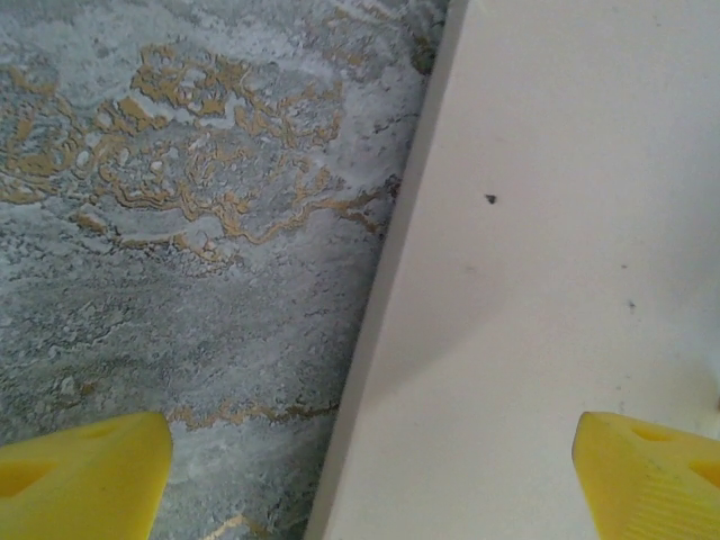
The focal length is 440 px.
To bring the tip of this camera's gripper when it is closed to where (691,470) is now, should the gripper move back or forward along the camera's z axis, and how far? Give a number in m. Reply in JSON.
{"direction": "back", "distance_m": 0.028}

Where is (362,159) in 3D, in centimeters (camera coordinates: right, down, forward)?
(-0.1, -3.1, 12.2)

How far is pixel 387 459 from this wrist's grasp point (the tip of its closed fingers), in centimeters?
3.5

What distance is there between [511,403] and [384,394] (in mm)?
51

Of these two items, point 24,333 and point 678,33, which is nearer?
point 24,333

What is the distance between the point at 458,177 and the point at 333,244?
0.042 m

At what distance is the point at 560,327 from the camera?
0.511 ft

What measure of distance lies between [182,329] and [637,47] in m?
0.188

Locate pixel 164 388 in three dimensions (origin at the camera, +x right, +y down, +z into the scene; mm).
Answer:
(-45, 27, 99)

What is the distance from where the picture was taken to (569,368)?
0.160 meters

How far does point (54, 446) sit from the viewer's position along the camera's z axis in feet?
0.242

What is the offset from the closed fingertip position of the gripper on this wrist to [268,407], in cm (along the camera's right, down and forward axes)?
(-2.6, 0.0, 1.9)

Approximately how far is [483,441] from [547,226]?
7.4cm

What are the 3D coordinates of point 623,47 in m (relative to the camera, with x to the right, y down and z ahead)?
(0.097, -0.083, 0.163)

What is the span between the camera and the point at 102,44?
90 millimetres

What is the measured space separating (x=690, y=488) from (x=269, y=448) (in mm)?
88

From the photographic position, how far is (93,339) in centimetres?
9.2

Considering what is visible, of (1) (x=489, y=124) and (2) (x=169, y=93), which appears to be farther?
(1) (x=489, y=124)

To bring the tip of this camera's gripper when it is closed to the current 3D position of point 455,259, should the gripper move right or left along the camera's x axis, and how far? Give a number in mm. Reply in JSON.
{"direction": "right", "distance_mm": 25}

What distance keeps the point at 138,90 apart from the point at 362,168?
0.056 m

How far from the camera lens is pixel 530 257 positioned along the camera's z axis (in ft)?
0.478

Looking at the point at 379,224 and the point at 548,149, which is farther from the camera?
the point at 548,149

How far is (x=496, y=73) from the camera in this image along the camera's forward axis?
0.440 feet

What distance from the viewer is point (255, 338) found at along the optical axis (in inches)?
4.30

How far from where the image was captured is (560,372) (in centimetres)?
15.8

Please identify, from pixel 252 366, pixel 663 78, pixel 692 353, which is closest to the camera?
pixel 252 366

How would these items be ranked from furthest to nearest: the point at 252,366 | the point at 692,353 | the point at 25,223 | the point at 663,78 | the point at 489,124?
the point at 692,353 > the point at 663,78 > the point at 489,124 > the point at 252,366 > the point at 25,223
